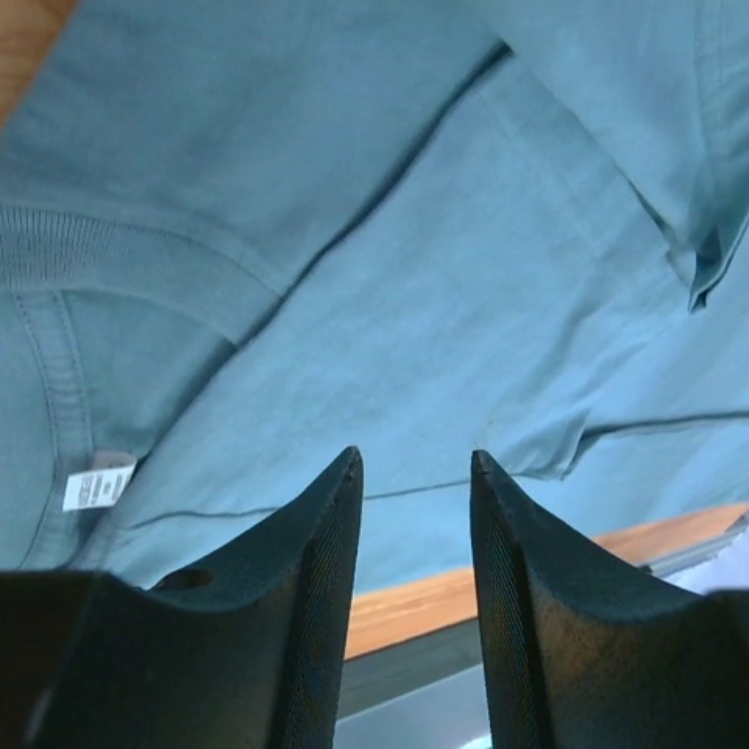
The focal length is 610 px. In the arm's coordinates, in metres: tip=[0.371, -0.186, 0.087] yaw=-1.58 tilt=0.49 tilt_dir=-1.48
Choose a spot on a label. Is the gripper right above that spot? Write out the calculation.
Label: at (99, 489)
Where the gripper would land: (315, 303)
Gap right in the picture ≈ -0.082 m
Gap up in the picture ≈ -0.046 m
Picture right, in the arm's axes = (cos(yaw), sin(yaw)) = (cos(-1.58), sin(-1.58)) = (-0.009, -1.000)
Picture up, in the arm's axes = (-sin(yaw), cos(yaw)) = (1.000, -0.009)
Move = gap right × picture right + gap up × picture up = -0.082 × (-0.009, -1.000) + (-0.046) × (1.000, -0.009) = (-0.045, 0.082) m
Goal = tip + move = (0.371, -0.186) + (-0.045, 0.082) = (0.326, -0.104) m
Length of the move = √((-0.045)² + 0.082²) = 0.094 m
Lined up (within 0.02 m)? 0.094 ≥ 0.02, so no
